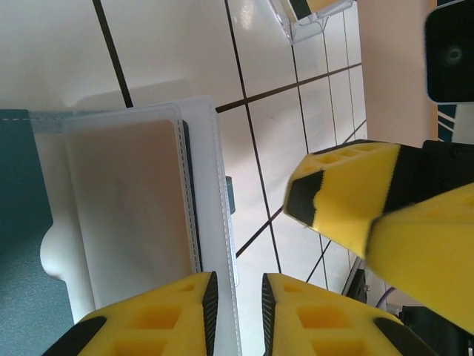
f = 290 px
Which side of the image centre is crowded by the teal cover at pixel (18, 222), left or right? -> left
To drag the half-round notch at pixel (50, 256) toward the centre of the photo, which way should it be pulled, left or right? -> right
